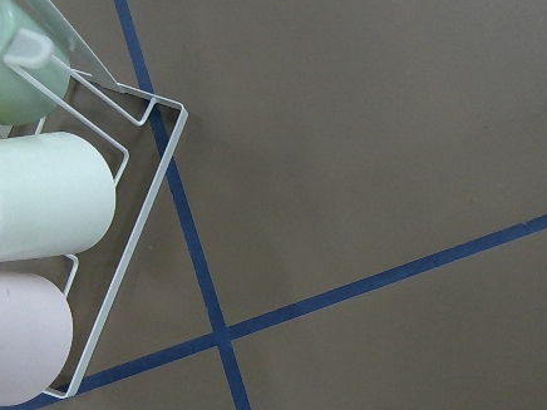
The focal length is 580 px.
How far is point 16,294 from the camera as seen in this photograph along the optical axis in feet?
1.04

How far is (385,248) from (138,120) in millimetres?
215

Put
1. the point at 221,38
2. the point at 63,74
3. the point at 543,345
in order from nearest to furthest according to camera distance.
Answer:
the point at 63,74 → the point at 543,345 → the point at 221,38

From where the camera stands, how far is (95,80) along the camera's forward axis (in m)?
0.46

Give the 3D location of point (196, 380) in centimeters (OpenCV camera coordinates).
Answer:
(-5.4, 12.4, 41.6)

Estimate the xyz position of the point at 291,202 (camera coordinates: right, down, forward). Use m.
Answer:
(0.014, -0.002, 0.438)

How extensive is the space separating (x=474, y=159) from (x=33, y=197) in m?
0.30

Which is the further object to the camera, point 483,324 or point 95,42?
point 95,42

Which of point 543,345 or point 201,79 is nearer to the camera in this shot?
point 543,345

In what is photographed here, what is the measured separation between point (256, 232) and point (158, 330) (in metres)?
0.10

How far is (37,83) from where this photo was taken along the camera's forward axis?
33.5cm

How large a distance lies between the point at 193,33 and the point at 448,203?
9.59 inches

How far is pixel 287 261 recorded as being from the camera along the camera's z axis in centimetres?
42.8

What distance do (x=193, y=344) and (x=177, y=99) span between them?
18.9 cm

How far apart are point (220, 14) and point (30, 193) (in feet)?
0.80

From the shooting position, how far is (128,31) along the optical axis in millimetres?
483

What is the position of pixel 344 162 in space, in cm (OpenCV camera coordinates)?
(5.4, -3.2, 44.1)

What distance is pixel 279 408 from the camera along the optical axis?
406 millimetres

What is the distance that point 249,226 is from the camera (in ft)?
1.43

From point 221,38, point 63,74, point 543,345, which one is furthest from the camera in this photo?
point 221,38

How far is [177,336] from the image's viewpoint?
0.42 metres

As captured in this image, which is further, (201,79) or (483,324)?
(201,79)

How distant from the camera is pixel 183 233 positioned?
44.1cm
